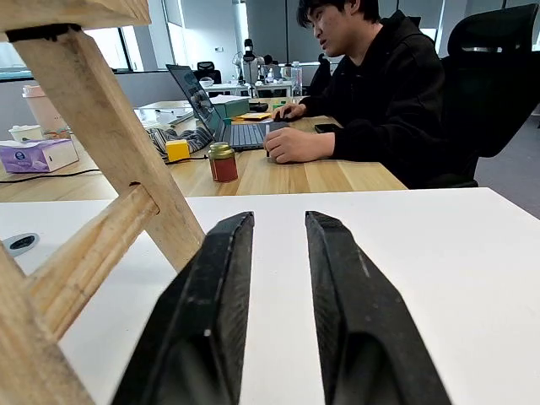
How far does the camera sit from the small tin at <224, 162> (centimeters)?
Maybe 51.1 centimeters.
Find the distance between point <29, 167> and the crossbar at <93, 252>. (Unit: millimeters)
~726 millimeters
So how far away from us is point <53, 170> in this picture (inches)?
About 24.8 inches.
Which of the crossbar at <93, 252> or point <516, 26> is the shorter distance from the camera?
The crossbar at <93, 252> is in front.
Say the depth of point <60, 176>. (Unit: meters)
0.608 meters or so.
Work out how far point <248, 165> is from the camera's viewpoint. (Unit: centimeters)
62.1 centimeters from the camera.
